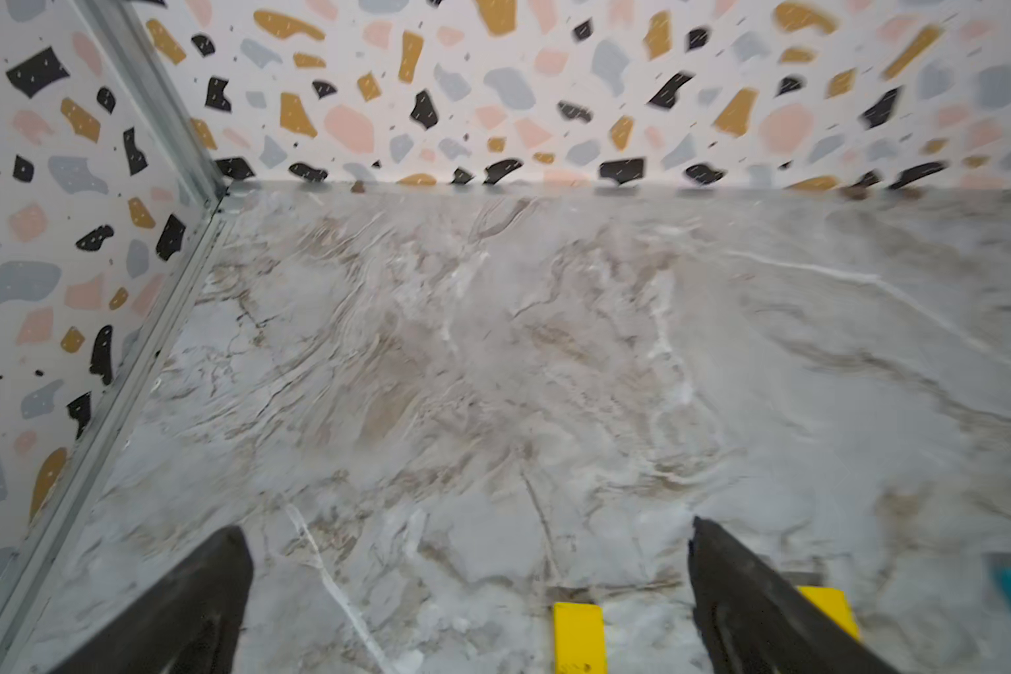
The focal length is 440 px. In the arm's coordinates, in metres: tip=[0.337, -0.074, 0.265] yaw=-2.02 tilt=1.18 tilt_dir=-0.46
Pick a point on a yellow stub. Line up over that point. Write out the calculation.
Yellow stub: pixel (578, 620)
Where the gripper would land: (458, 652)
Gap right in the image: about 0.076 m
Gap up in the image: about 0.013 m
Image right, in the arm's axes = (cos(yaw), sin(yaw)) = (cos(-2.02), sin(-2.02)) = (-0.434, -0.901)
Image up, in the arm's axes = (-sin(yaw), cos(yaw)) = (0.901, -0.434)
Move = gap right * image right + gap up * image up = 0.076 * (-0.434, -0.901) + 0.013 * (0.901, -0.434) = (-0.021, -0.074) m
Goal = tip + move = (0.337, -0.074) + (-0.021, -0.074) = (0.316, -0.148) m
Distance to move = sqrt((-0.021)^2 + (-0.074)^2) = 0.077 m
Lined up before the move (within 0.02 m)? 0.077 >= 0.02, so no
